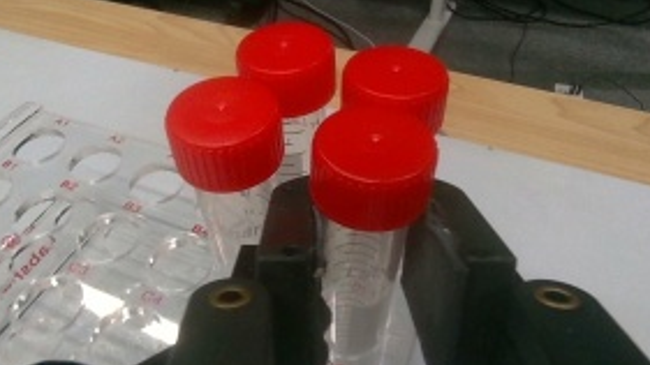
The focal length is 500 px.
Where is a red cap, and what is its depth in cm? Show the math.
Position in the image: (223, 130)
Edge pixels: (173, 147), (280, 120)
Size in the image = √((280 − 173)² + (147 − 120)²) = 110 px
Actual size ≈ 1.9 cm
Depth = focal length × actual size ÷ size in the image = 500 × 1.9 ÷ 110 = 8.6 cm
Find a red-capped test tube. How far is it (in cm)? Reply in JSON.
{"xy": [373, 149], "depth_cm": 7.1}
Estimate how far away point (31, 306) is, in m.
0.130
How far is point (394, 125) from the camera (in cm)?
7.4
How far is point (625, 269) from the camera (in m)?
0.217
